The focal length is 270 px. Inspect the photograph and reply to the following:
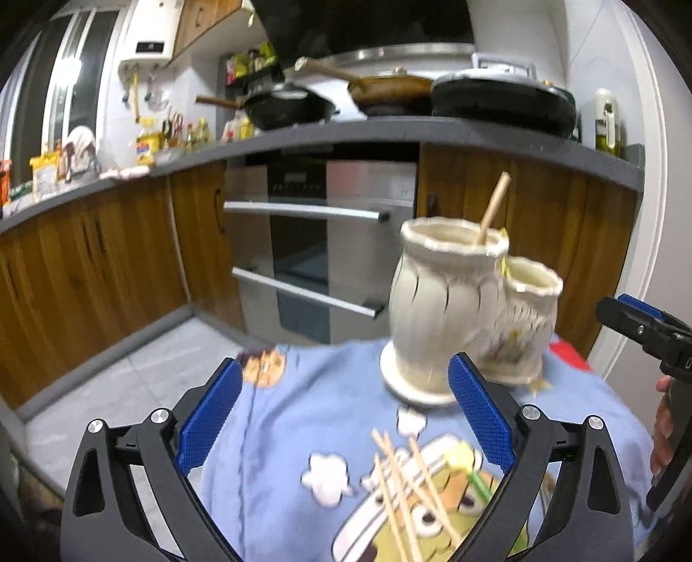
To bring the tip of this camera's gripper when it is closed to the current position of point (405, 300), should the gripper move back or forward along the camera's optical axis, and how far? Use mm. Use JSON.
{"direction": "forward", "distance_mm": 61}

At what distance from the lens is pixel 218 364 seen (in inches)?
37.96

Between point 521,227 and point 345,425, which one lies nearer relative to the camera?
point 345,425

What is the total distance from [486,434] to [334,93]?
1300 mm

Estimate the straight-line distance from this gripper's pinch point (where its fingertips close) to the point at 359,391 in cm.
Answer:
12.9

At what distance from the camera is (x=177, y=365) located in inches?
36.33

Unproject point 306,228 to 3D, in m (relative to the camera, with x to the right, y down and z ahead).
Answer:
(-0.098, -0.139, 0.639)

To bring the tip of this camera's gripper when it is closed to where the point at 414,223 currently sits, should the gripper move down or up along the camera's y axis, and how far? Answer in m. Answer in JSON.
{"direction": "up", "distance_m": 0.086}

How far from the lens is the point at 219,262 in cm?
90.6

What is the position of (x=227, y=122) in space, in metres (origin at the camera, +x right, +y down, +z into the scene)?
(-0.724, -0.999, 1.286)

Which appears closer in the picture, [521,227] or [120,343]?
[521,227]

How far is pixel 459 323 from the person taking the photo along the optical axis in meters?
0.172

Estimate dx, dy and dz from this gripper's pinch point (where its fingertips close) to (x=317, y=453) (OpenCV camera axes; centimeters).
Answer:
(-2.3, 9.7, 4.9)

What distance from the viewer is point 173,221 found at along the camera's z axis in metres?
1.010

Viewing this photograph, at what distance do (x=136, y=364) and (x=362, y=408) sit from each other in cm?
117.9

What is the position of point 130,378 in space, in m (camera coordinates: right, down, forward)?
(-0.911, 0.394, 0.796)

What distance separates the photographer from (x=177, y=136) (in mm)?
1114

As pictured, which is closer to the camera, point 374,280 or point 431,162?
point 431,162

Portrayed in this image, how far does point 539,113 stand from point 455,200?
0.232 metres

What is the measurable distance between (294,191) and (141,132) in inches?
50.14

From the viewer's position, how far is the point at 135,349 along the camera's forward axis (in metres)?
0.946

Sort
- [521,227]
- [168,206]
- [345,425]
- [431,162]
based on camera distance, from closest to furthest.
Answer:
[345,425] < [521,227] < [431,162] < [168,206]

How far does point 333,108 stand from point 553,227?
0.882 metres

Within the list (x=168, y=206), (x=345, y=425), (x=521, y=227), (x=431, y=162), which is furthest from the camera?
(x=168, y=206)

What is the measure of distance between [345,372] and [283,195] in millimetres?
514

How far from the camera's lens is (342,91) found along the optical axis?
961 millimetres

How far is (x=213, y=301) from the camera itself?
1049mm
